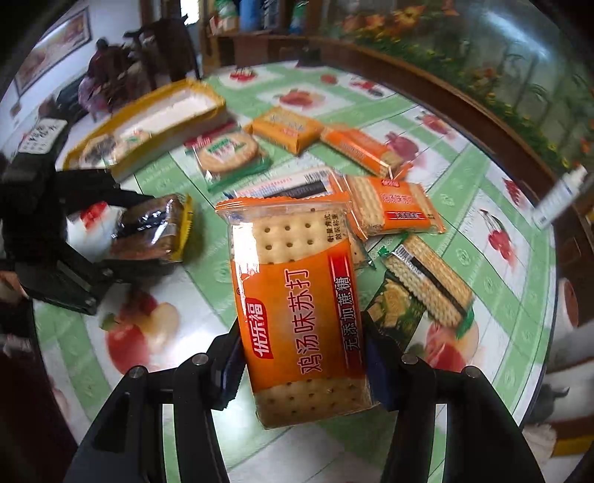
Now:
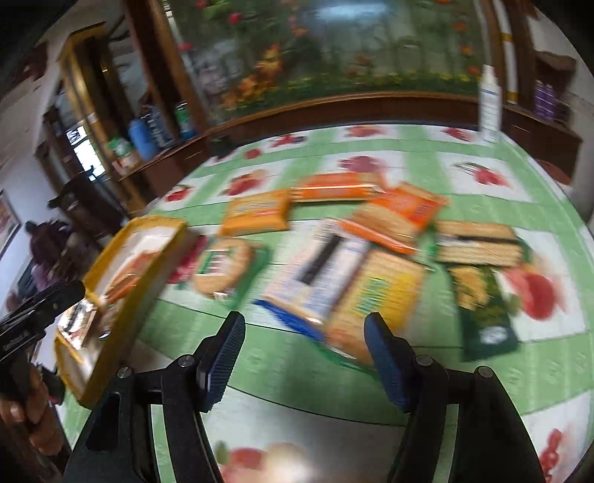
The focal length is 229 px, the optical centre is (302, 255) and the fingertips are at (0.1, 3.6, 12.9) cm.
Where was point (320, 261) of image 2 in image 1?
[291, 194]
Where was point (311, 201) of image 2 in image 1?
[331, 145]
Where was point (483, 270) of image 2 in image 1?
[415, 305]
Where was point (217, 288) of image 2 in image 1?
[210, 169]
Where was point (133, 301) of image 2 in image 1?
[147, 145]
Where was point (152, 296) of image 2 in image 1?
[166, 148]
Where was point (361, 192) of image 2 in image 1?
[377, 167]
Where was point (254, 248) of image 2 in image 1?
[259, 155]
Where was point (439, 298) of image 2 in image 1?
[361, 293]
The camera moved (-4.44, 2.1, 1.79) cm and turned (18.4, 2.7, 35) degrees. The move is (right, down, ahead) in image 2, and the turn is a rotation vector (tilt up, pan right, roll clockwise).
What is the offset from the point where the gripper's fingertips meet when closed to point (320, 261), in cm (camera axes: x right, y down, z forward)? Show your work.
Same point in image 1: (291, 194)
Lens distortion: small
Corrected for the turn = (291, 194) rotated by (-18.4, -2.7, -35) degrees = (270, 285)
Parallax in x = 270 - 320 = -50 px
Pixels from centre = 270 - 302 = -32 px
Depth = (focal length · move right - pixels from centre · move ahead) / parallax = (229 · (-4.44) - (-32) · 1.79) / (-50) = (-1016.76 - (-57.28)) / (-50) = -959.48 / (-50) = 19.2 cm
Right of the camera = (x - centre x) · depth / focal length = (320 - 302) · 19.2 / 229 = 1.5 cm
Down from the camera = (y - centre y) · depth / focal length = (261 - 255) · 19.2 / 229 = 0.5 cm
From the fingertips = (right, down, depth) - fingertips = (1.5, 0.5, 19.2) - (0.1, 3.6, 12.9) = (1.4, -3.1, 6.3) cm
Is that point where the fingertips would close? no
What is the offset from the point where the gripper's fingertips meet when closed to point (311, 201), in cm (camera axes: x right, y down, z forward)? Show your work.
Same point in image 1: (331, 145)
Lens distortion: too large to triangulate
Estimated depth ≈ 26.9 cm
Right of the camera ≈ 1.1 cm
Down from the camera ≈ -6.5 cm
From the fingertips = (right, down, depth) - fingertips = (1.1, -6.5, 26.9) - (0.1, 3.6, 12.9) = (1.0, -10.1, 14.0) cm
Is that point where the fingertips would close? no
